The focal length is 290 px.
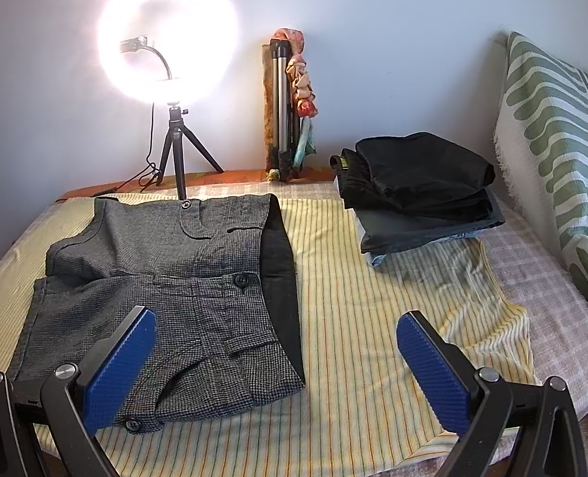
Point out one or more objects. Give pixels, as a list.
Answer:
- desk [556, 270]
- lit ring light [168, 37]

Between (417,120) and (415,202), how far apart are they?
0.343 meters

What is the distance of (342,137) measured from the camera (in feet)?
2.008

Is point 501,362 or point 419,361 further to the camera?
point 501,362

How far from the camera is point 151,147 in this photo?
620 mm

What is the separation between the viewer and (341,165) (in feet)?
1.460

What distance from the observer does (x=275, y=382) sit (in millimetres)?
225

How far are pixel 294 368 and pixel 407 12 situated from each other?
64.4 cm

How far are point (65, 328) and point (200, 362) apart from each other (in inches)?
7.56

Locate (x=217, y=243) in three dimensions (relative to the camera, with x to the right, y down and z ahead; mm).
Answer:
(-99, 7, 374)

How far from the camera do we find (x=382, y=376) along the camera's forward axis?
25.5 centimetres

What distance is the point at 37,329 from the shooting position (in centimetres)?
26.2

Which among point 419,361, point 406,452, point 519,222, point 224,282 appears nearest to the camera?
point 419,361

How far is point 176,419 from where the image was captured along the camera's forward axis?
19.9 centimetres

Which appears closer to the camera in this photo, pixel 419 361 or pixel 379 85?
pixel 419 361

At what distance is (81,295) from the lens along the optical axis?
303 millimetres

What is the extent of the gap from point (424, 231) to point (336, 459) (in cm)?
28.0

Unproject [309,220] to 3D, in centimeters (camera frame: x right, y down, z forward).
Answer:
(2.4, -2.9, 46.4)
